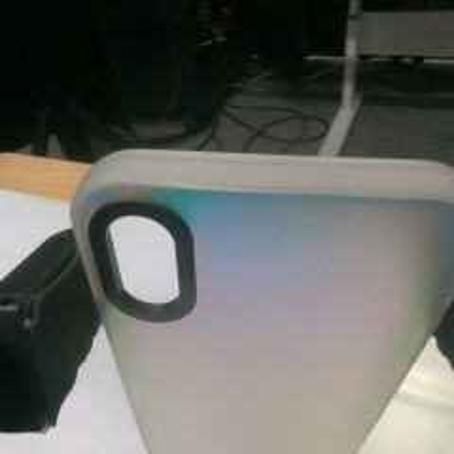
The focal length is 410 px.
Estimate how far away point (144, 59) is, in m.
1.50
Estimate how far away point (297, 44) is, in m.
1.56
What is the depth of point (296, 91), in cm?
189.6
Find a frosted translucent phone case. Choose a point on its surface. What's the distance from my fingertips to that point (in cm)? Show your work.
Where the fingertips would meet: pixel (251, 250), depth ≈ 11.2 cm
Frosted translucent phone case: pixel (330, 246), depth ≈ 6.9 cm
Ahead = object depth − fingertip depth = 6.9 − 11.2 = -4.3 cm
Right of the fingertips ≈ 1.0 cm
Down from the fingertips ≈ -0.3 cm
Distance = √(ahead² + right² + down²) = √((-4.3)² + 1.0² + (-0.3)²) = 4.4 cm
